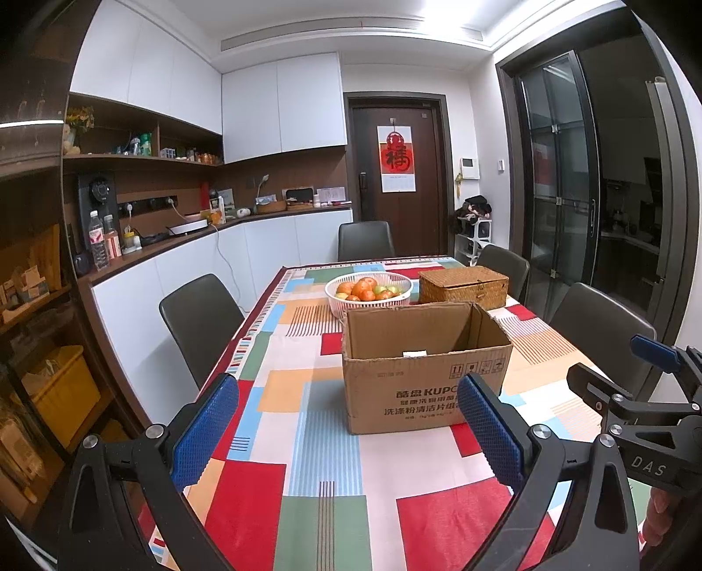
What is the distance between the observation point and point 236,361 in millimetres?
585

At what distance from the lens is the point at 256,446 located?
14.25 inches

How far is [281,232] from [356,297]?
158.1 centimetres

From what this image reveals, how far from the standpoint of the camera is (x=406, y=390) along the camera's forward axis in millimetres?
337

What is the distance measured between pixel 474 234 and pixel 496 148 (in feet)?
2.64

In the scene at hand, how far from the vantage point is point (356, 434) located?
382mm

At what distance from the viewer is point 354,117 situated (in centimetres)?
216.2

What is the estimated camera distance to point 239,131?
1.75 meters

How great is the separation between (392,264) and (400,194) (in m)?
1.50

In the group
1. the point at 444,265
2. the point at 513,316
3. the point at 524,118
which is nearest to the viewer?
the point at 513,316

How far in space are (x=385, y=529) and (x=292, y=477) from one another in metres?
0.15

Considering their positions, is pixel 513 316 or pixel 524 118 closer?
pixel 513 316

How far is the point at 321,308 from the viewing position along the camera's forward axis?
2.775 feet

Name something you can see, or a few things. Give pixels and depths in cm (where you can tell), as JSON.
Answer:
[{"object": "open brown cardboard box", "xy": [421, 365], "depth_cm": 31.9}, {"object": "yellow bin", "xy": [61, 387]}, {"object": "closed wicker box", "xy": [463, 286], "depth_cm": 68.4}, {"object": "colourful checked tablecloth", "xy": [324, 475], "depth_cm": 31.5}]

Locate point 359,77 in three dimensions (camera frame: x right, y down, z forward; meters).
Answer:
(0.110, -2.038, 1.864)

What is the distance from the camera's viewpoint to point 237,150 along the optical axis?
1.81 meters

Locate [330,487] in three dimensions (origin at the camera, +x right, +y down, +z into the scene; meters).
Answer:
(-0.023, 0.251, 0.295)

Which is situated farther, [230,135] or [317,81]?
[230,135]
